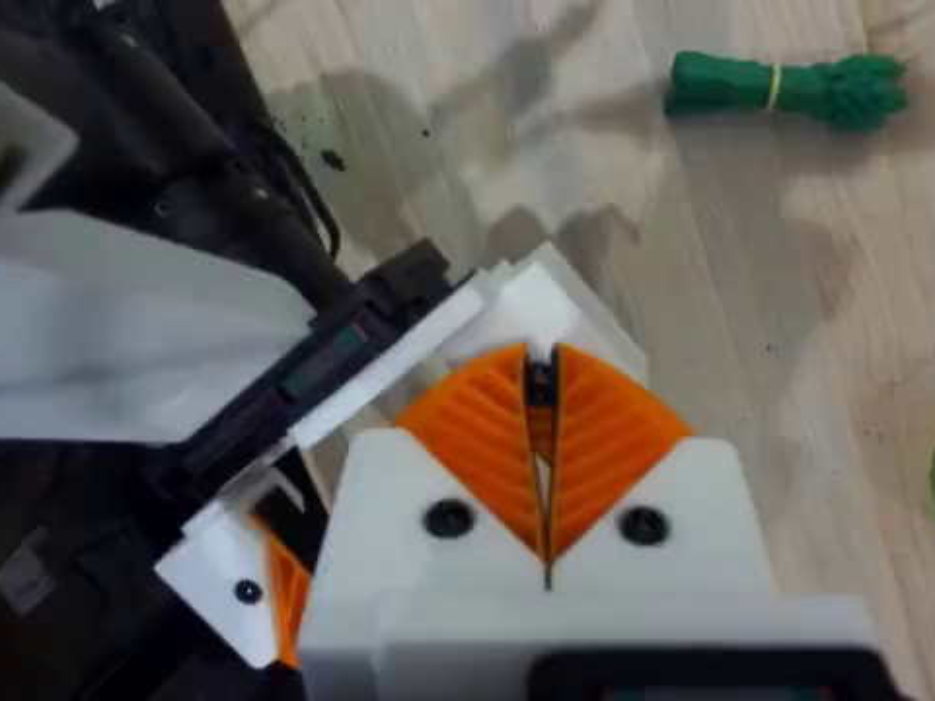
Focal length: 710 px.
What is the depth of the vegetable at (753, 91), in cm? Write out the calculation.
Real size: about 10.0 cm
Edge pixels: (667, 90), (906, 93)
Size in pixels = sqrt((906 - 667)^2 + (93 - 90)^2) = 239 px
Depth = focal length * real size / size in pixels = 710 * 10.0 / 239 = 29.7 cm
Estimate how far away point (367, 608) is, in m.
0.108
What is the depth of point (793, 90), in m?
0.311
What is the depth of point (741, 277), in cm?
35.7
